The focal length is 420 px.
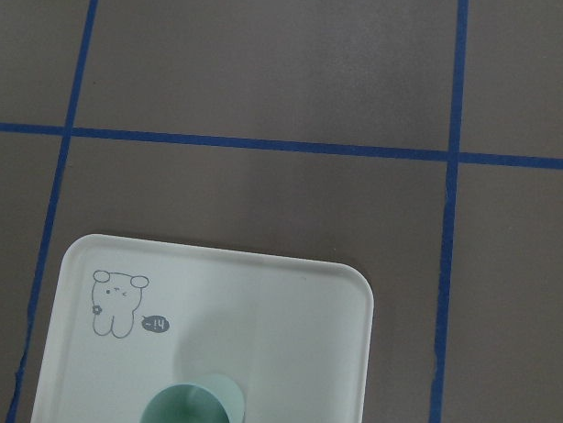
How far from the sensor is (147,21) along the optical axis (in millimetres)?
465

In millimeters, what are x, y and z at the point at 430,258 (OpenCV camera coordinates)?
(137, 43, 392)

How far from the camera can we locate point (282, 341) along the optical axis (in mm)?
396

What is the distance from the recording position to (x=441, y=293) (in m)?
0.386

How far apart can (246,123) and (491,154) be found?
238 mm

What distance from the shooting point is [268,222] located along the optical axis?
0.417 metres

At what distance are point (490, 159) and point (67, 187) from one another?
0.428m

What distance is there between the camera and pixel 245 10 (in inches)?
17.79

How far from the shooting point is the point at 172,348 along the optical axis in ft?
1.342

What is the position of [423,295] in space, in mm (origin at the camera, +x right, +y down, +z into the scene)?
(129, 77, 388)

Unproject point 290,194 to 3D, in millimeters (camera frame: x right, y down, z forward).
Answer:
(9, -17, 418)

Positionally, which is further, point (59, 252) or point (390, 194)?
point (59, 252)

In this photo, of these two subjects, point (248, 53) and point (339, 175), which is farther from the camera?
point (248, 53)

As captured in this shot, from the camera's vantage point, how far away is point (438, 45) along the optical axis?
419mm

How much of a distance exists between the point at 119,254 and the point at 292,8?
0.313 metres

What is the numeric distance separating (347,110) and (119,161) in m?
0.244

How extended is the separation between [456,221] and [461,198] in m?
0.022

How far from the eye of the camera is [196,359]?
40.5 centimetres

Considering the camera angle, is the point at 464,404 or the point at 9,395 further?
the point at 9,395

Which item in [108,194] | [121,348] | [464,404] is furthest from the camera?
[108,194]

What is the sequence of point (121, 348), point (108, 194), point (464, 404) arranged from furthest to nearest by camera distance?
point (108, 194), point (121, 348), point (464, 404)

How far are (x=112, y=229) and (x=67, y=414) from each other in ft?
0.608

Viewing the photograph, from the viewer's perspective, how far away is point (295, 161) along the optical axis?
422 millimetres
